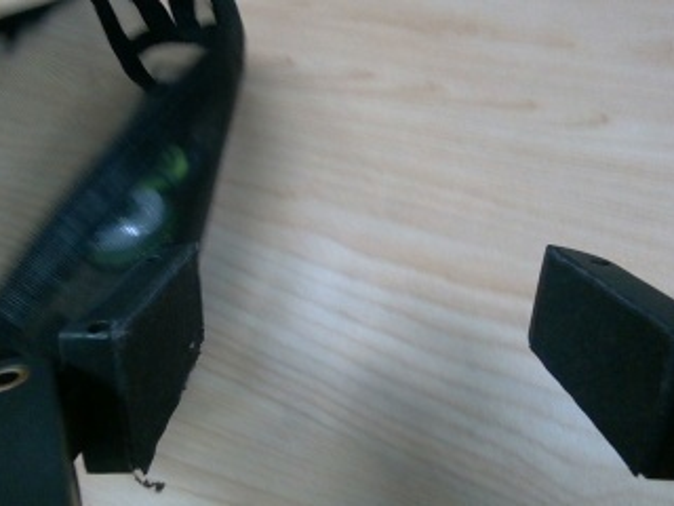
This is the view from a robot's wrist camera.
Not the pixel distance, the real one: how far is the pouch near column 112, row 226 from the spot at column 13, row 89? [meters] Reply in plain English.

About 0.230 m.

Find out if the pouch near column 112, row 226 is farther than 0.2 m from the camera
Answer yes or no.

No.

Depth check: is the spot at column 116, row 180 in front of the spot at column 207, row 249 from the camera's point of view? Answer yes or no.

Yes.

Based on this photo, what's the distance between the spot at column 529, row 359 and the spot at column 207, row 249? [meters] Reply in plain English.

About 0.128 m, straight-line.

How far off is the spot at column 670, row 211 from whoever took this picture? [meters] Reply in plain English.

The depth is 0.187 m.

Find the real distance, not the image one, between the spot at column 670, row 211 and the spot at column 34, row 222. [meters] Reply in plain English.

Roughly 0.272 m in a straight line.

